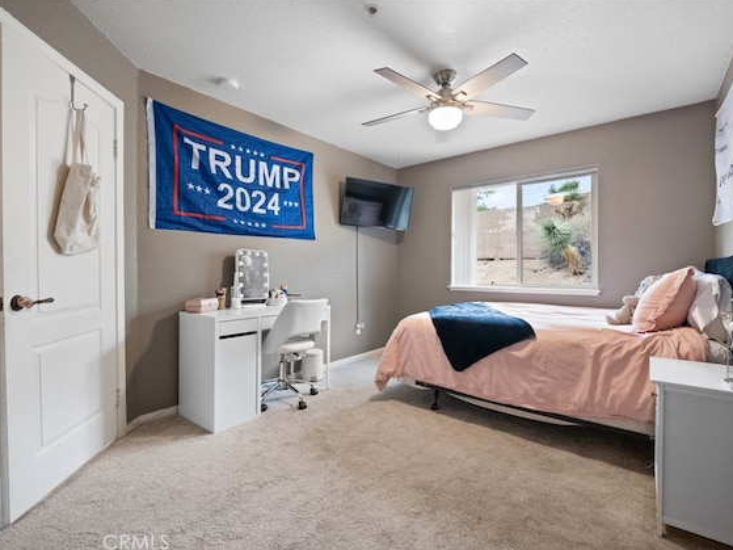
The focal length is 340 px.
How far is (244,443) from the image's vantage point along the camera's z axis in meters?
2.23

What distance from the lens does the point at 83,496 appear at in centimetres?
171

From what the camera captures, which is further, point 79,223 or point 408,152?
point 408,152

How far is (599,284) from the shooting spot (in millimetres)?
3287

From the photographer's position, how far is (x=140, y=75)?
252cm

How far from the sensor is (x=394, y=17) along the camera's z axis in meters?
1.91

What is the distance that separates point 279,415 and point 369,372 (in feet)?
4.24

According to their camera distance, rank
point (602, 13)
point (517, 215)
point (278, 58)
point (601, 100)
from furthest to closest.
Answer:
point (517, 215) > point (601, 100) > point (278, 58) > point (602, 13)

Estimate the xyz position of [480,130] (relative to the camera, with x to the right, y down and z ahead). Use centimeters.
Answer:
(120, -151, 344)

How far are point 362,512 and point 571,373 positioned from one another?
146 centimetres

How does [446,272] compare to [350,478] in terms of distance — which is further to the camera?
[446,272]

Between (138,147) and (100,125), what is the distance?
37 centimetres

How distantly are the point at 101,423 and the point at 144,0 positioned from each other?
244cm

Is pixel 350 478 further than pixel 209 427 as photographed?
No

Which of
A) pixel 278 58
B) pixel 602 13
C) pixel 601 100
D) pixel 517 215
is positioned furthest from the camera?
pixel 517 215

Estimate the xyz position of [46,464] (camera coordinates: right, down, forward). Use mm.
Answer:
(-1556, 923, 1727)

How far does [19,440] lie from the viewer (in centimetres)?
159

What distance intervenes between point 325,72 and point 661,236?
10.7 feet

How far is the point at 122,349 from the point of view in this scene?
2.32m

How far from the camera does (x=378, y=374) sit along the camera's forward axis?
2.85 m

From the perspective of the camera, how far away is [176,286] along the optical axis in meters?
2.70

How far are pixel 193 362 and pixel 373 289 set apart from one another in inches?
96.4

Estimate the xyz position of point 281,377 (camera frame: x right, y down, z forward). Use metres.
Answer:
(-0.75, 0.92, 3.06)
